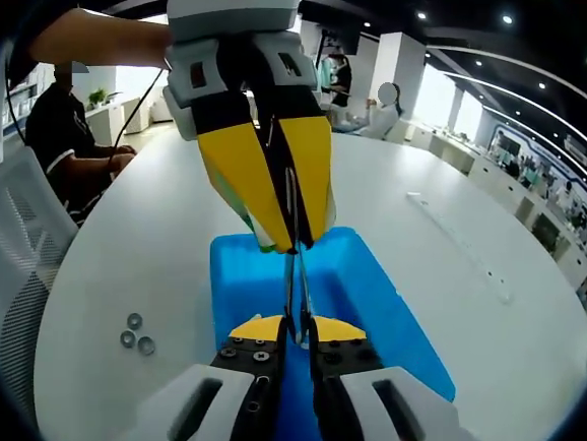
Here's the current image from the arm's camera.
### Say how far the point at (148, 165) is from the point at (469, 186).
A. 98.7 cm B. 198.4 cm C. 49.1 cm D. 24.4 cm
A

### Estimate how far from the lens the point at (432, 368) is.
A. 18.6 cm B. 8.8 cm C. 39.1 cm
B

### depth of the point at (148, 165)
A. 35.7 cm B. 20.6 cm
A

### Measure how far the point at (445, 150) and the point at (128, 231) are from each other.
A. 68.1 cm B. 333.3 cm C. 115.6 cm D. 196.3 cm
B

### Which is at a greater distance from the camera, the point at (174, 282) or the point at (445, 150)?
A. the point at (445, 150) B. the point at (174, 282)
A

